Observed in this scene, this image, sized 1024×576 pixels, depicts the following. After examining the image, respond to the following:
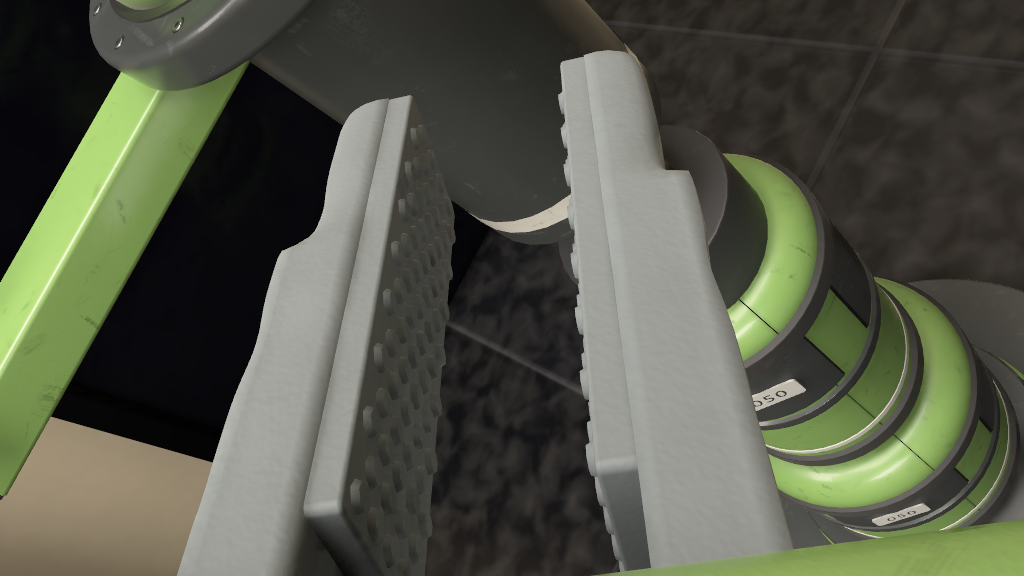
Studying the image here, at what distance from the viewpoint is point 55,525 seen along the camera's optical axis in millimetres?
1382

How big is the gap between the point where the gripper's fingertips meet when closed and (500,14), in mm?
211

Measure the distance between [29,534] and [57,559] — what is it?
0.068 m

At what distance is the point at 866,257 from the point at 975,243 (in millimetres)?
124

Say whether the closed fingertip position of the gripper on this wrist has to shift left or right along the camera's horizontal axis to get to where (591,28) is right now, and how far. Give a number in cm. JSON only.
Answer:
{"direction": "right", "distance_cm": 3.6}

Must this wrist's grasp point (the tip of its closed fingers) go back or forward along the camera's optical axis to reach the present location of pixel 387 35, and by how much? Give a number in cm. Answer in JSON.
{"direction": "forward", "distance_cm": 17.7}

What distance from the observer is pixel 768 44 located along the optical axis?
134.6 centimetres

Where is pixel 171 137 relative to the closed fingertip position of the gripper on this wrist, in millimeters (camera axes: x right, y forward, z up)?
(-126, 193, 25)

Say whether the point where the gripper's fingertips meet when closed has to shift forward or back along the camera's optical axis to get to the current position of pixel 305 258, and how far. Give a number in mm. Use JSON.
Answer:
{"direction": "back", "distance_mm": 43}

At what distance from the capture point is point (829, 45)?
1.278 m

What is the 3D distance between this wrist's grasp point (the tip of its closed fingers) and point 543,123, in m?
0.235

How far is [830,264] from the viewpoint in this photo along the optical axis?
528 millimetres

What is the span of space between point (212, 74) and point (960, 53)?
1.117 meters

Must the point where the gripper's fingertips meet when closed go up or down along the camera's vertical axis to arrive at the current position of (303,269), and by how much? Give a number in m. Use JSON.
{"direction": "down", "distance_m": 0.029}

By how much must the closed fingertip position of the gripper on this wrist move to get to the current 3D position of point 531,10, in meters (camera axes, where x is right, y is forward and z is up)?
(0.009, 0.210, 0.078)

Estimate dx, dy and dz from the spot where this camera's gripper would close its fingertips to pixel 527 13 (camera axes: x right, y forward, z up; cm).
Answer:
(0.7, 20.8, 7.6)

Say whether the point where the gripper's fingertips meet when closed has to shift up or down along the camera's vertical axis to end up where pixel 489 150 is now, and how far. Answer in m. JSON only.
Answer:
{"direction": "up", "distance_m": 0.026}

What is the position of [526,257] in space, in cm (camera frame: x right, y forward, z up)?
(2.4, 148.4, 5.0)

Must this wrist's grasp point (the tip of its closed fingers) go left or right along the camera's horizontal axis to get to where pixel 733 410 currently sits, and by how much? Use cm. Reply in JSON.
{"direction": "right", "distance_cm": 1.8}

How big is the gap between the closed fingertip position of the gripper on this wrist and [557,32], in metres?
0.235
